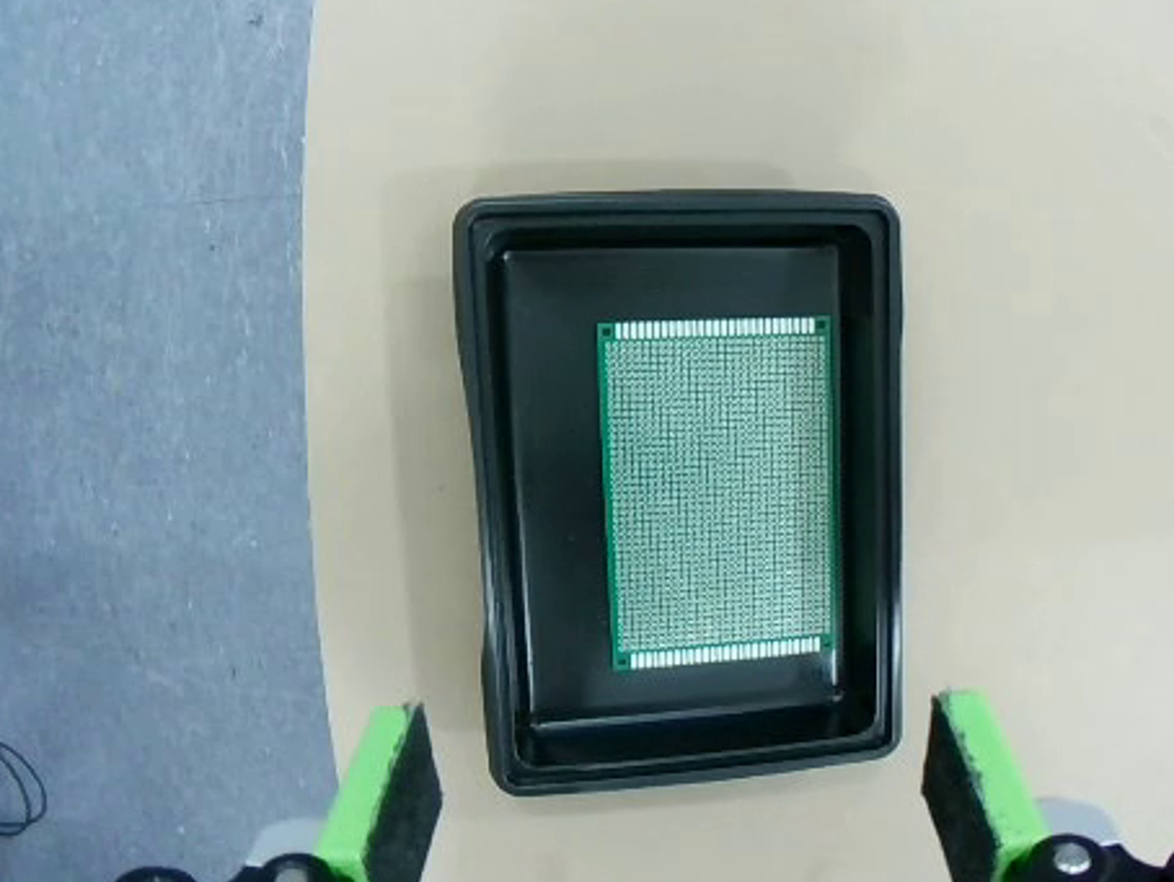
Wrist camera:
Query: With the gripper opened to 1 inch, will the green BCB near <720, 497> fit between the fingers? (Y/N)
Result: N
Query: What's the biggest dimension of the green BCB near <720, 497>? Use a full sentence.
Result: At its longest, the green BCB near <720, 497> measures roughly 11.9 centimetres.
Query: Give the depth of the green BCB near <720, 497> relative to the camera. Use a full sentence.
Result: The estimated depth of the green BCB near <720, 497> from the camera is 31.7 centimetres.
